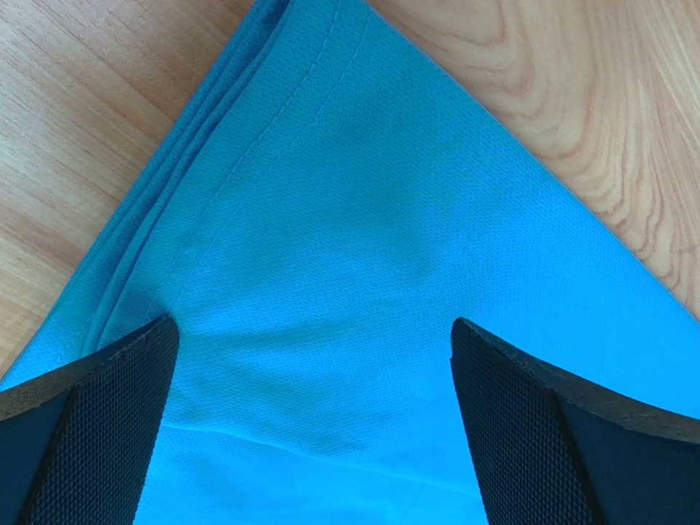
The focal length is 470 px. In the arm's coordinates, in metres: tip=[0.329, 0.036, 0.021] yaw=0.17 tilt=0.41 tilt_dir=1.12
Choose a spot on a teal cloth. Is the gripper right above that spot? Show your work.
Teal cloth: at (342, 216)
Where the gripper would land: (306, 310)
Gap right in the image ~ 0.012 m
Gap up in the image ~ 0.032 m
Image right, in the arm's axes = (cos(yaw), sin(yaw)) = (cos(0.17), sin(0.17)) = (0.986, 0.169)
Image up, in the arm's axes = (-sin(yaw), cos(yaw)) = (-0.169, 0.986)
Move = gap right * image right + gap up * image up = 0.012 * (0.986, 0.169) + 0.032 * (-0.169, 0.986) = (0.006, 0.034) m
Target = tip + move = (0.329, 0.036) + (0.006, 0.034) = (0.335, 0.070) m
Length of the move = sqrt(0.006**2 + 0.034**2) = 0.035 m
Lined up (within 0.02 m)? 0.035 >= 0.02, so no
